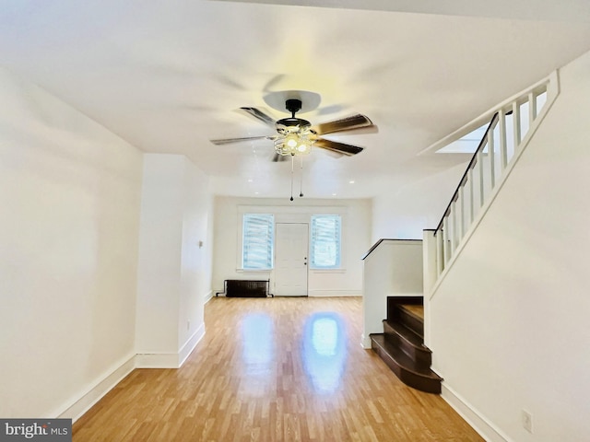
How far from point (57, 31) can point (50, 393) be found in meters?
2.34

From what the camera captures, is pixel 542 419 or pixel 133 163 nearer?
pixel 542 419

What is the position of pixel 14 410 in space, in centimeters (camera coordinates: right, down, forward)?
(-174, 117, 186)

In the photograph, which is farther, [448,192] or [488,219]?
[448,192]

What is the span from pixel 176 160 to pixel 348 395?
3.15 meters

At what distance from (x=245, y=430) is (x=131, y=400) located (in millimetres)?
1200

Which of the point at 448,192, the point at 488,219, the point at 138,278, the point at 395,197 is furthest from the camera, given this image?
the point at 395,197

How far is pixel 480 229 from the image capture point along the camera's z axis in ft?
7.91

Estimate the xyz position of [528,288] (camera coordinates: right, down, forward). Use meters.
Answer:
(1.49, 0.43, 1.92)

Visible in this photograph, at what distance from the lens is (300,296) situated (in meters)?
7.58

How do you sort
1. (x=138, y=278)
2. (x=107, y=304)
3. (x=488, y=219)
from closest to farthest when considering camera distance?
(x=488, y=219), (x=107, y=304), (x=138, y=278)

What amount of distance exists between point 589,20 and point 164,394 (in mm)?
3751

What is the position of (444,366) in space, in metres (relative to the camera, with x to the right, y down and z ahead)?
(1.43, 1.38, 2.86)

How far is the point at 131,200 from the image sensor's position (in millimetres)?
3305

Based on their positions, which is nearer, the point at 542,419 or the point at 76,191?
the point at 542,419

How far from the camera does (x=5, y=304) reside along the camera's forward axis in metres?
1.79

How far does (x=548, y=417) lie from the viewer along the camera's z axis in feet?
5.78

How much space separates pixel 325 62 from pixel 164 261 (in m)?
2.86

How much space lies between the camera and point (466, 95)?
2.01m

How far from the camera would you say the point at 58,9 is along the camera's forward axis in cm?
126

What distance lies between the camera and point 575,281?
1606 millimetres

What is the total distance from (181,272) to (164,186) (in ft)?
3.39

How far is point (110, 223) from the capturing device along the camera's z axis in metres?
2.90
